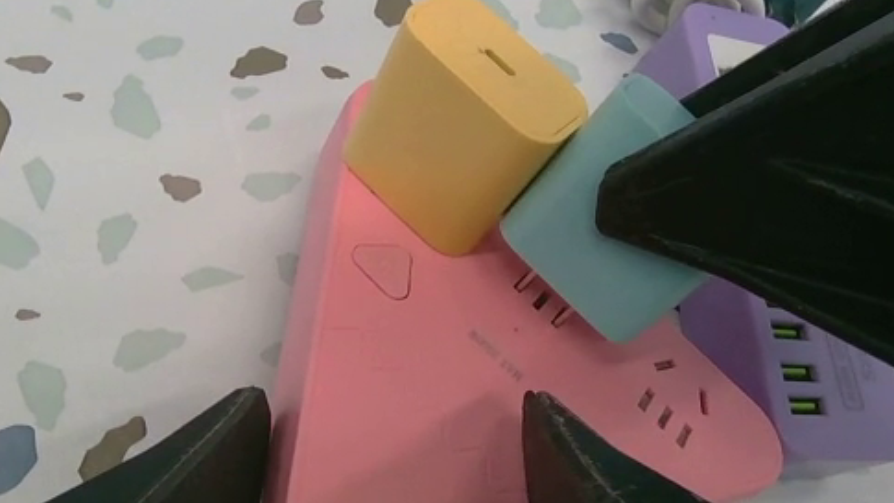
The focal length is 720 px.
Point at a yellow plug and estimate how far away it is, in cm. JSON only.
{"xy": [469, 111], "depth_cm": 14.7}
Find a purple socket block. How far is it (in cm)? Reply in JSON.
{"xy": [861, 428], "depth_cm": 19.7}
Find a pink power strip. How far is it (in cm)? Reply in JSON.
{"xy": [415, 347], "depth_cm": 15.3}
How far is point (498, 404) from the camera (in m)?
0.154
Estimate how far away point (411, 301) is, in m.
0.159
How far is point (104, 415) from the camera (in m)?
0.169
